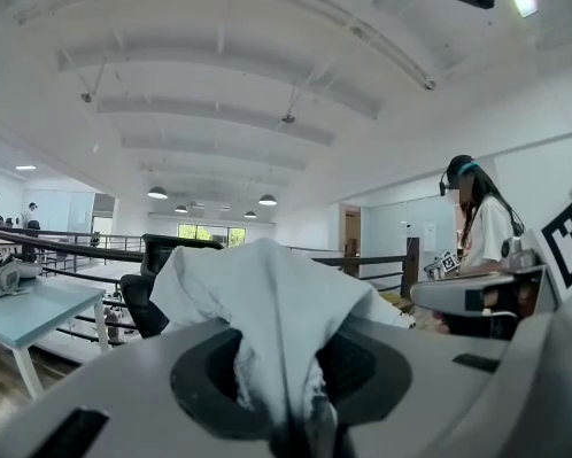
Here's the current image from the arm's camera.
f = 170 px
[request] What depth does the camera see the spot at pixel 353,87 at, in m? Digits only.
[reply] 2.30
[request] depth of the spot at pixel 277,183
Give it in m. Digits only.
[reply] 6.14
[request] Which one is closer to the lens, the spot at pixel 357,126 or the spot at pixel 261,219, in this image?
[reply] spot at pixel 357,126
